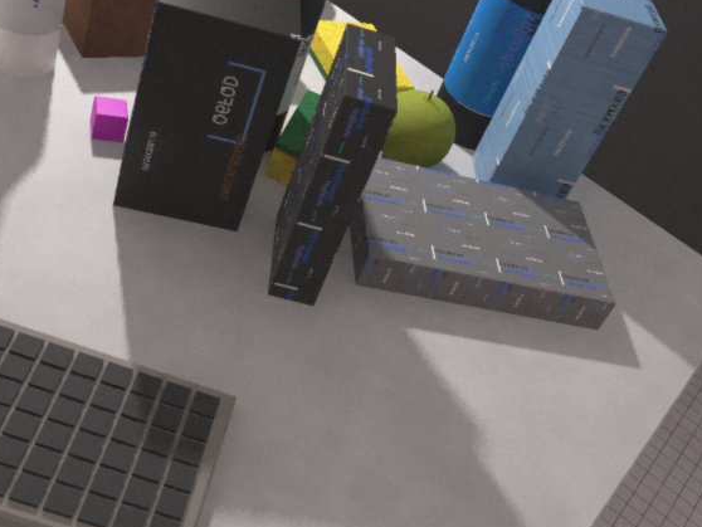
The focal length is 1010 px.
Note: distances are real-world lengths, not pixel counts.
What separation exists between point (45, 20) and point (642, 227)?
1.858ft

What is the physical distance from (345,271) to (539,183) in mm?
221

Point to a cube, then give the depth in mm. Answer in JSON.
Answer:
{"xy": [108, 118], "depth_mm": 789}

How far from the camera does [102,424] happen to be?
0.59 meters

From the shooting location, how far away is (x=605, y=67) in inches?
32.36

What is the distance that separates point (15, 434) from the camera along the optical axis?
1.867 feet

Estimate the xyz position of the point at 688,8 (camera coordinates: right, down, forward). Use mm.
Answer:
(390, -294, 1176)

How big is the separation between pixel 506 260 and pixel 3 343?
0.39 m

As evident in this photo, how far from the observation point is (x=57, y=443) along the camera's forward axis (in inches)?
22.58

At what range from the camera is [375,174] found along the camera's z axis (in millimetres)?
833

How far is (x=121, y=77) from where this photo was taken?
34.32 inches

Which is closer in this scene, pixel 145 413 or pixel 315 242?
pixel 145 413

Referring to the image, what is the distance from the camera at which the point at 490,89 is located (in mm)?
924

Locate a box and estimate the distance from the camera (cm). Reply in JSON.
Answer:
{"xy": [477, 245], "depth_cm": 80.8}

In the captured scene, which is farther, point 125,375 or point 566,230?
point 566,230

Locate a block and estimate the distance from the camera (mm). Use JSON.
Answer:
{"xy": [110, 13], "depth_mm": 853}

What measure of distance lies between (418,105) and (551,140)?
11.8cm

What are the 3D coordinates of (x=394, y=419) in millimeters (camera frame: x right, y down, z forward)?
(30, 107, 692)

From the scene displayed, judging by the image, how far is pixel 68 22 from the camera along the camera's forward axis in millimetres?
887

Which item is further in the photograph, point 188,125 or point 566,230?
point 566,230
